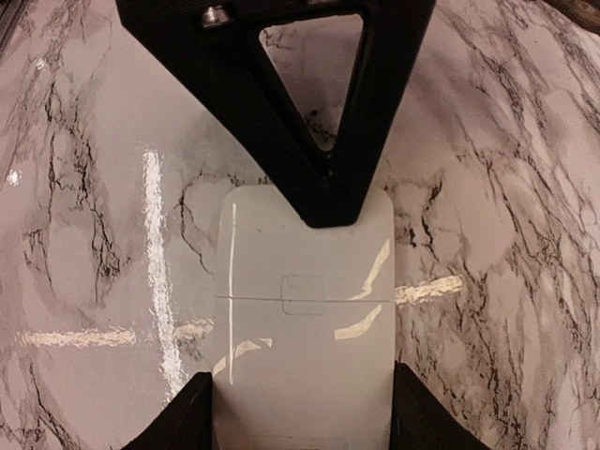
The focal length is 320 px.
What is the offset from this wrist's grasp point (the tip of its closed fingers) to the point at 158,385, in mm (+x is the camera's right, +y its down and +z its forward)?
(-51, 8, 6)

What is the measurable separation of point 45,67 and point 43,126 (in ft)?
0.165

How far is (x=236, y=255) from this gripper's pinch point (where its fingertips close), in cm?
4.6

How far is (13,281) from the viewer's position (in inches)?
4.35

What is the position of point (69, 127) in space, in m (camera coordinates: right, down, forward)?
(-0.110, -0.047, 0.129)

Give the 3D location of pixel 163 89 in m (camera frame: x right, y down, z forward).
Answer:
(-0.059, -0.061, 0.131)

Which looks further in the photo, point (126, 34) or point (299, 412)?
point (126, 34)

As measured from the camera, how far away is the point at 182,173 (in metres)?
0.120

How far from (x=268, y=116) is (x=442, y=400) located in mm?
109

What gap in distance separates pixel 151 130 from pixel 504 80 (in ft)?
0.565

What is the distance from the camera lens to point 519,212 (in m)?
0.112

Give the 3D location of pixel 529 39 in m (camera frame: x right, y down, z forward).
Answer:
(0.145, -0.112, 0.138)

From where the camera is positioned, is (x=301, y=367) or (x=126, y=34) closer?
(x=301, y=367)

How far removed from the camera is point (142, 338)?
104mm

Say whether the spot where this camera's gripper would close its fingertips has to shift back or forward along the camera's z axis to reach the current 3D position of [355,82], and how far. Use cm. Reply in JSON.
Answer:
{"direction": "back", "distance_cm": 2.8}

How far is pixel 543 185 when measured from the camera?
115 millimetres

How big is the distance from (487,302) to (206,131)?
12.9 cm

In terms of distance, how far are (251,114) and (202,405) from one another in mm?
77

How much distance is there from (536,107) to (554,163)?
0.032m

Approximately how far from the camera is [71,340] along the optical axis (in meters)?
0.104

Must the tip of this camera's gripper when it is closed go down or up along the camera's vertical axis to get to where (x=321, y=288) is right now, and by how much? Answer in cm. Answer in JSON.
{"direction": "up", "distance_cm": 3.2}

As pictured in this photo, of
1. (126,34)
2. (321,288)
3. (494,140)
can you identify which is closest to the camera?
(321,288)

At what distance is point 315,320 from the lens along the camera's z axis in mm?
89

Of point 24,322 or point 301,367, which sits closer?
point 301,367

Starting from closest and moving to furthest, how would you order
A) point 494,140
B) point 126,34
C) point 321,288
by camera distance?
1. point 321,288
2. point 494,140
3. point 126,34

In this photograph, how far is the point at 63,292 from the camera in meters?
0.109

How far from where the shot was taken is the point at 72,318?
0.106 meters
